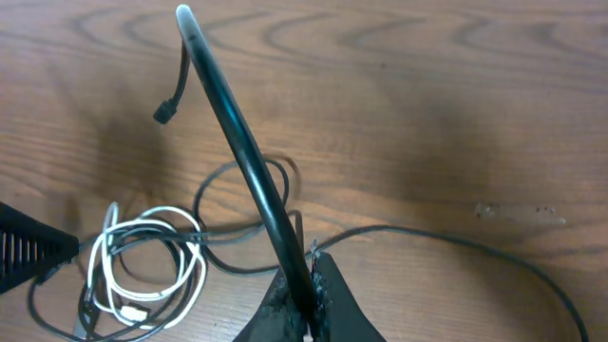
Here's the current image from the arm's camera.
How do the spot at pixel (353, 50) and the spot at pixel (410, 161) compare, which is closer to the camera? The spot at pixel (410, 161)
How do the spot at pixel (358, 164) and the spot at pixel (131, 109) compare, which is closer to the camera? The spot at pixel (358, 164)
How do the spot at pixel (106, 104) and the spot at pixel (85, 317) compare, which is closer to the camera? The spot at pixel (85, 317)
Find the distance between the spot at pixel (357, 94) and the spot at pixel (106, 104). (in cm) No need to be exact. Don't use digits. Thirty-one centimetres
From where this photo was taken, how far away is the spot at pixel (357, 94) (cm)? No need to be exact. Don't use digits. Thirty-six centimetres
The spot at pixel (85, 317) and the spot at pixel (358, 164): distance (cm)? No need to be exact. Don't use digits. Thirty-two centimetres
